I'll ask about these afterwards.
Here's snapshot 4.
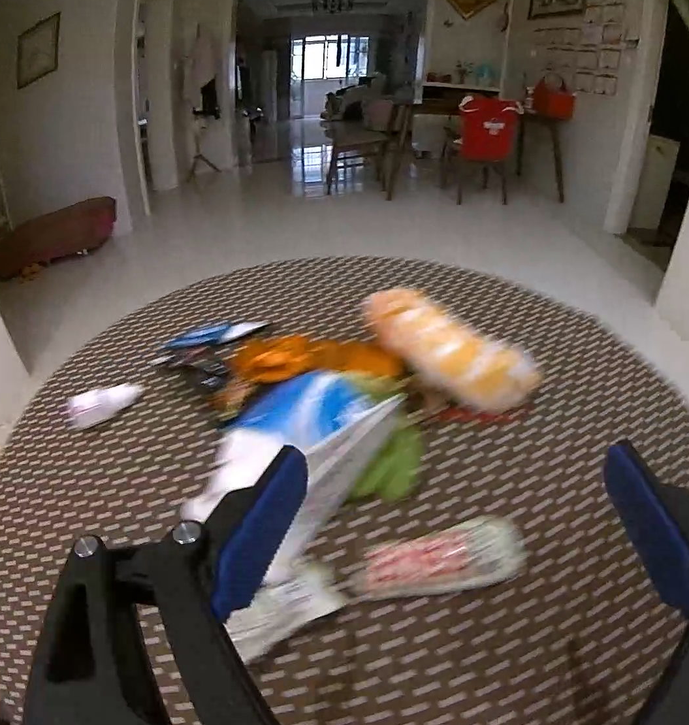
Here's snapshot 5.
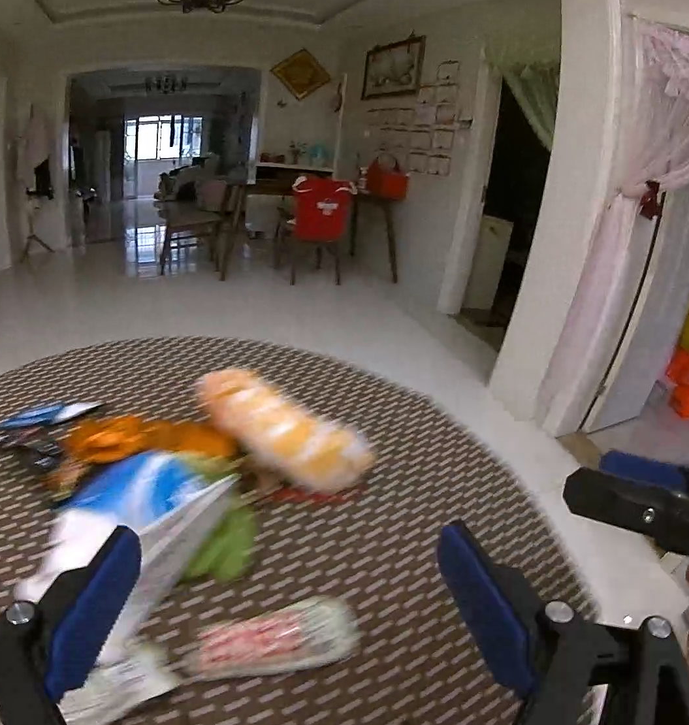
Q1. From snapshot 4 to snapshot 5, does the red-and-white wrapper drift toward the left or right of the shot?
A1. left

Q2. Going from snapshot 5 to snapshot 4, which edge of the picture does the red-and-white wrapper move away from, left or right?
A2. left

